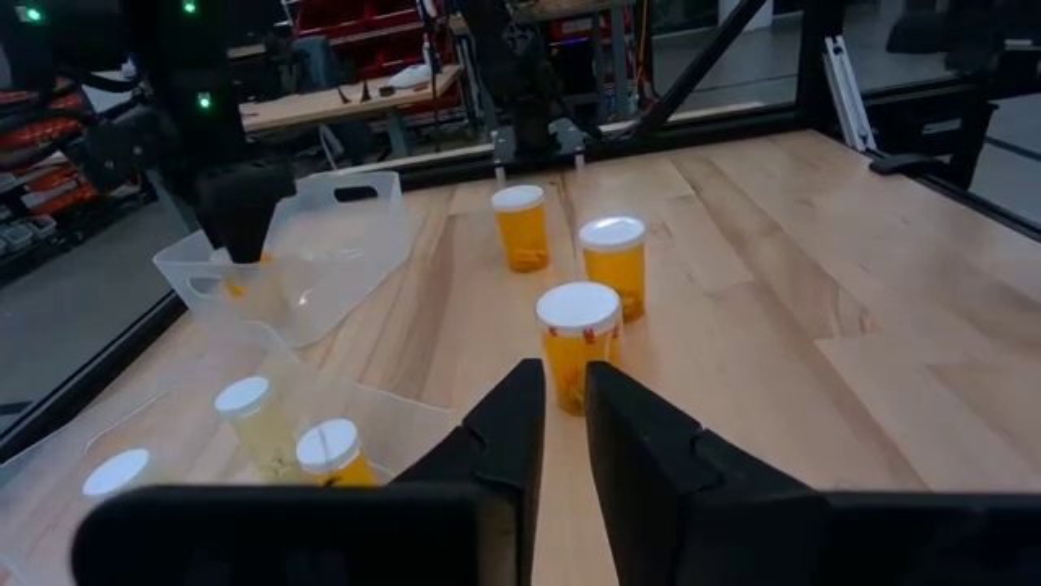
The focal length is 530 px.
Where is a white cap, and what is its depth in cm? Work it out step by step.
Pixel: (579, 306)
Edges: (537, 309), (620, 309)
Size in pixels = 620 − 537 = 83 px
Actual size ≈ 4.5 cm
Distance = focal length × actual size / size in pixels = 530 × 4.5 / 83 = 28.7 cm
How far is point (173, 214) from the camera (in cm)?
297.1
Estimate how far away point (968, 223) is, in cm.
42.5
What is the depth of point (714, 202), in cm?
53.9
